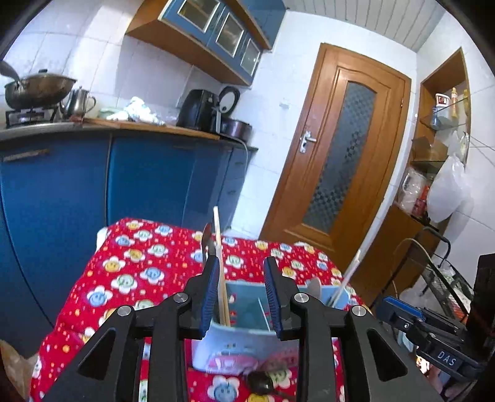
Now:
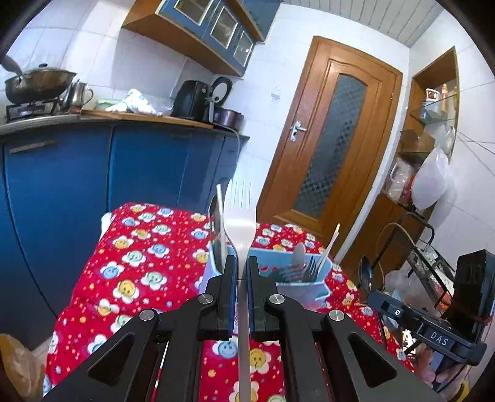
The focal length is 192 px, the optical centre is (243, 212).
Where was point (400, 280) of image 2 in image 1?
[416, 300]
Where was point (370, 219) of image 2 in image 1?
[382, 232]
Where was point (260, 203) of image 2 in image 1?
[269, 218]
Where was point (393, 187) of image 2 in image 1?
[406, 198]
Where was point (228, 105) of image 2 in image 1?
[236, 116]
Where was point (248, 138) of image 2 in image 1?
[257, 149]
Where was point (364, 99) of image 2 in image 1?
[374, 107]
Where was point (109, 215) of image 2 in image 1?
[105, 230]
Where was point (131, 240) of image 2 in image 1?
[123, 262]
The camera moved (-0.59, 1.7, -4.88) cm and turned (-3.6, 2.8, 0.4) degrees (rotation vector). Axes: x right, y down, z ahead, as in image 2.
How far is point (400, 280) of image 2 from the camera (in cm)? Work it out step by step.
Same point in image 1: (416, 300)
Lens distortion: too large to triangulate
Estimated depth ≈ 48.7 cm
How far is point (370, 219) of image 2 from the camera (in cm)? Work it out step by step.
Same point in image 1: (382, 232)
Lens distortion: too large to triangulate
Estimated depth ≈ 123.3 cm
